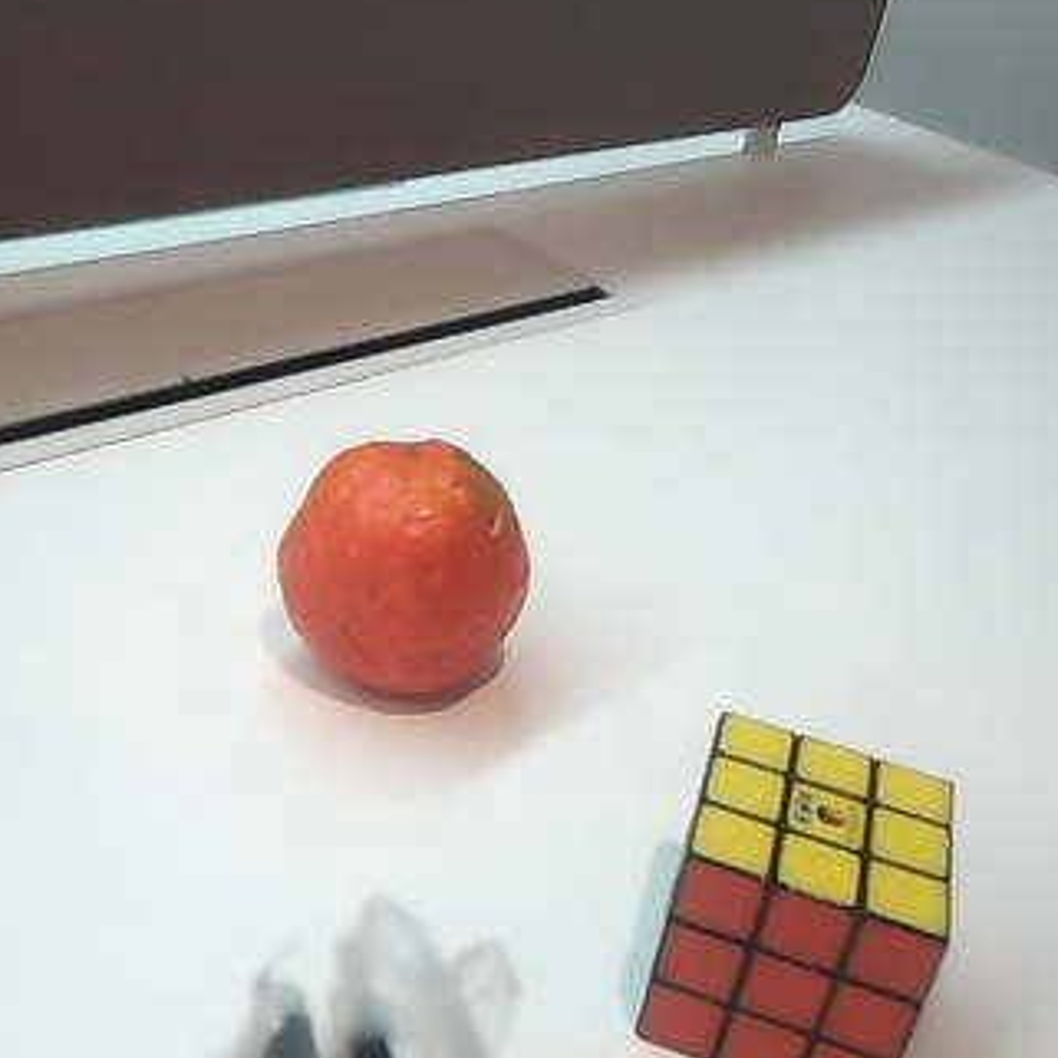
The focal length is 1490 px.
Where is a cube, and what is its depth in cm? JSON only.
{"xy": [812, 904], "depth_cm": 32.0}
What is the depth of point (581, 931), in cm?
37.8
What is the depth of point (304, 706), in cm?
43.8
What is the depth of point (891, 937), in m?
0.317
